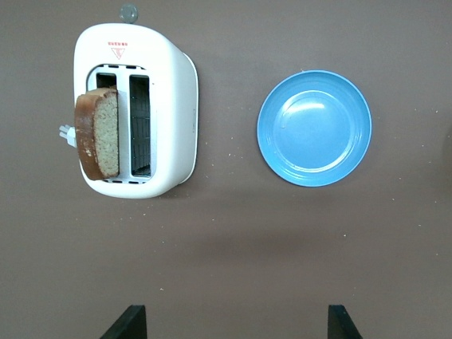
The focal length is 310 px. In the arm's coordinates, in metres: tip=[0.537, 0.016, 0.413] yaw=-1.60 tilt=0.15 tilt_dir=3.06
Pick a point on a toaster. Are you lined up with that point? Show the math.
Toaster: at (128, 57)
Where the gripper would land: (253, 175)
Error right in the picture ≈ -0.146 m
Error up in the picture ≈ 0.178 m
Picture right, in the arm's axes = (cos(yaw), sin(yaw)) = (cos(-1.60), sin(-1.60)) = (-0.029, -1.000)
Picture up, in the arm's axes = (-sin(yaw), cos(yaw)) = (1.000, -0.029)
Move = error right · picture right + error up · picture up = -0.146 · (-0.029, -1.000) + 0.178 · (1.000, -0.029) = (0.182, 0.141) m
Goal = tip + move = (0.537, 0.016) + (0.182, 0.141) = (0.719, 0.157) m
Length of the move = √(0.182² + 0.141²) = 0.230 m
Lined up (within 0.02 m)? 0.230 ≥ 0.02, so no
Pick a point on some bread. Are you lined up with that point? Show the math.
Bread: at (96, 123)
Where the gripper would land: (253, 175)
Error right in the picture ≈ -0.166 m
Error up in the picture ≈ 0.100 m
Picture right, in the arm's axes = (cos(yaw), sin(yaw)) = (cos(-1.60), sin(-1.60)) = (-0.029, -1.000)
Picture up, in the arm's axes = (-sin(yaw), cos(yaw)) = (1.000, -0.029)
Move = error right · picture right + error up · picture up = -0.166 · (-0.029, -1.000) + 0.100 · (1.000, -0.029) = (0.105, 0.163) m
Goal = tip + move = (0.537, 0.016) + (0.105, 0.163) = (0.642, 0.179) m
Length of the move = √(0.105² + 0.163²) = 0.194 m
Lined up (within 0.02 m)? 0.194 ≥ 0.02, so no
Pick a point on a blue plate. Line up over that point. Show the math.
Blue plate: at (314, 125)
Where the gripper would land: (253, 175)
Error right in the picture ≈ 0.109 m
Error up in the picture ≈ 0.088 m
Picture right, in the arm's axes = (cos(yaw), sin(yaw)) = (cos(-1.60), sin(-1.60)) = (-0.029, -1.000)
Picture up, in the arm's axes = (-sin(yaw), cos(yaw)) = (1.000, -0.029)
Move = error right · picture right + error up · picture up = 0.109 · (-0.029, -1.000) + 0.088 · (1.000, -0.029) = (0.085, -0.112) m
Goal = tip + move = (0.537, 0.016) + (0.085, -0.112) = (0.622, -0.096) m
Length of the move = √(0.085² + (-0.112)²) = 0.141 m
Lined up to begin with (within 0.02 m)? 0.141 ≥ 0.02, so no
